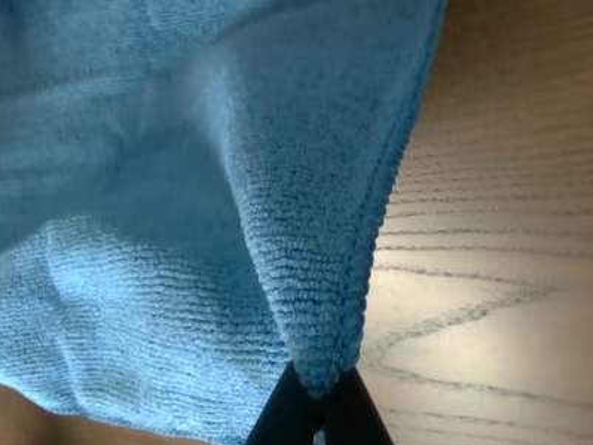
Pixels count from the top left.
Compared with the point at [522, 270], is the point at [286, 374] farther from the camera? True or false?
False
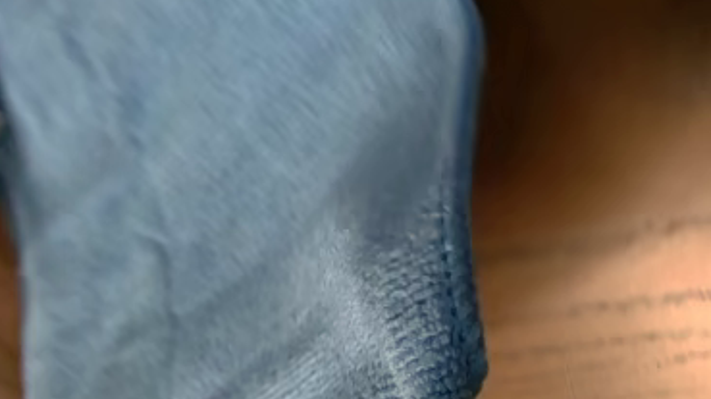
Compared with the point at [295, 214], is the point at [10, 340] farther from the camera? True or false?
True
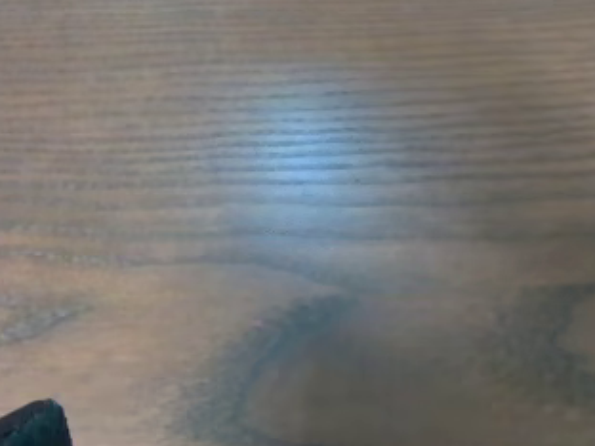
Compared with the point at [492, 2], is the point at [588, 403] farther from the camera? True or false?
False
